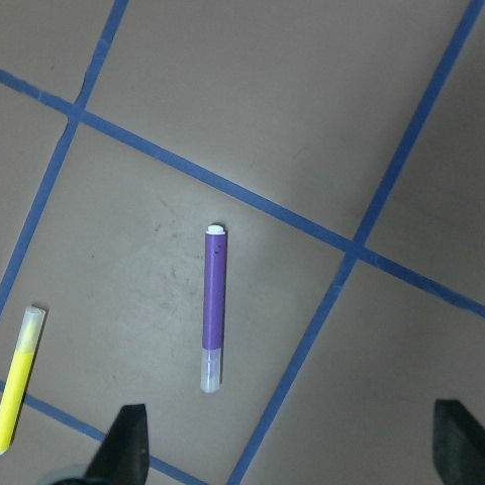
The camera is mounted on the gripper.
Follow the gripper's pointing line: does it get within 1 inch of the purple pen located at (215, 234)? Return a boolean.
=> false
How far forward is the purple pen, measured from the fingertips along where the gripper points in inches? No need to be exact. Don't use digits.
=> eight inches
